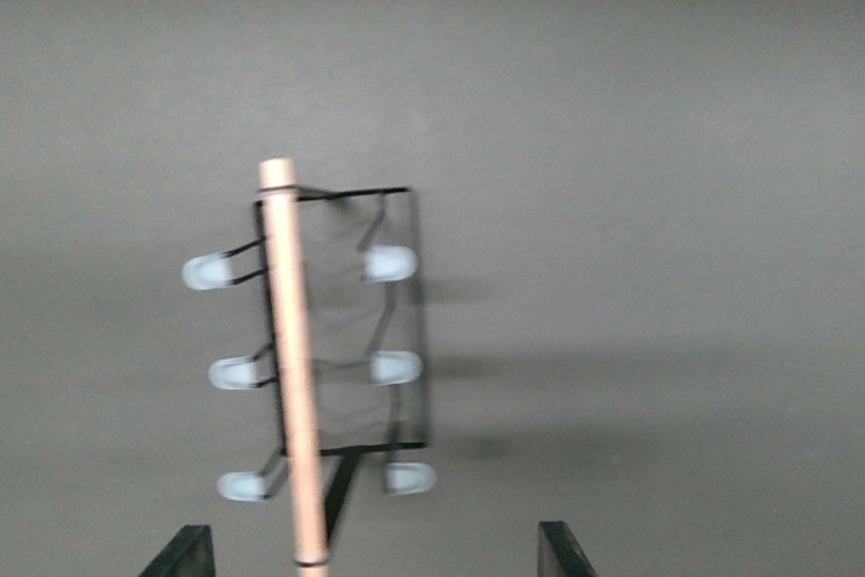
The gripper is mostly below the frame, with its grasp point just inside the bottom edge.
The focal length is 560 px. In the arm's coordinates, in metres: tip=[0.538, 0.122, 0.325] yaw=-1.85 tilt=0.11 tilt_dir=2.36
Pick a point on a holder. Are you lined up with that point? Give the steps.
Holder: at (292, 372)
Spot straight below the gripper: (420, 352)
Offset right in the image ~ -0.065 m
Offset up in the image ~ 0.022 m (as if seen from straight overhead; perspective puts the point's pixel below the landing spot)
Image right, in the arm's axes = (cos(yaw), sin(yaw)) = (cos(-1.85), sin(-1.85)) = (-0.276, -0.961)
Image up, in the arm's axes = (-sin(yaw), cos(yaw)) = (0.961, -0.276)
Move = offset right * image right + offset up * image up = -0.065 * (-0.276, -0.961) + 0.022 * (0.961, -0.276) = (0.039, 0.056) m
New position = tip + move = (0.538, 0.122) + (0.039, 0.056) = (0.577, 0.178) m
Length of the move = sqrt(0.039**2 + 0.056**2) = 0.068 m
Lined up (within 0.02 m)? 0.068 >= 0.02, so no
